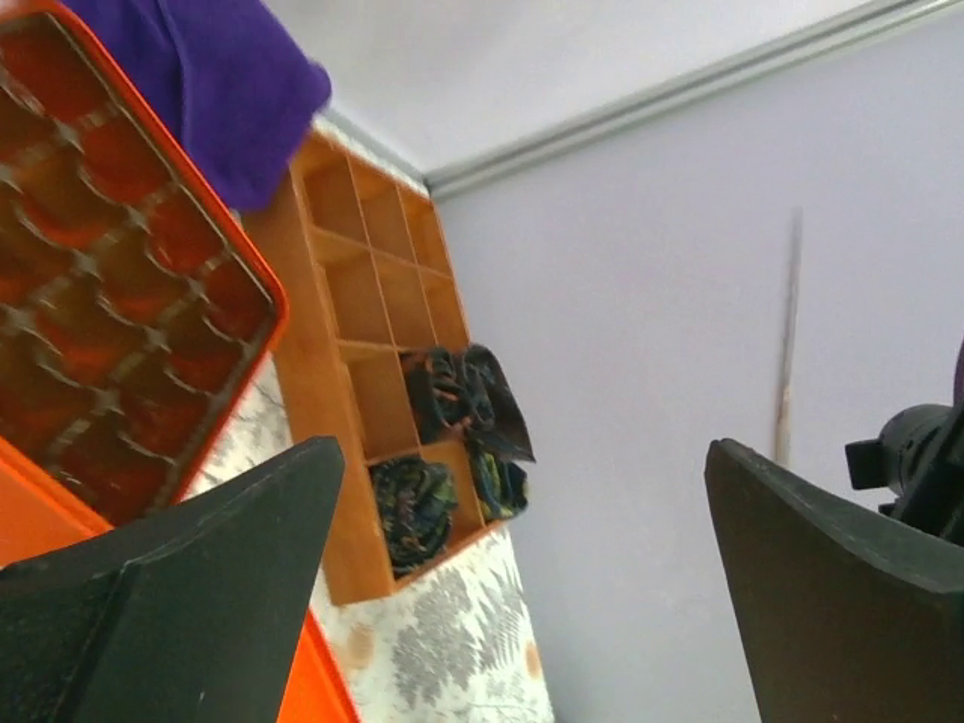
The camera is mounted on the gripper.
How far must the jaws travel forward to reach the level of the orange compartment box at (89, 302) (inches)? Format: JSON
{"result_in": 4.8}
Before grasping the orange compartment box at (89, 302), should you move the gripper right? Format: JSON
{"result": false}
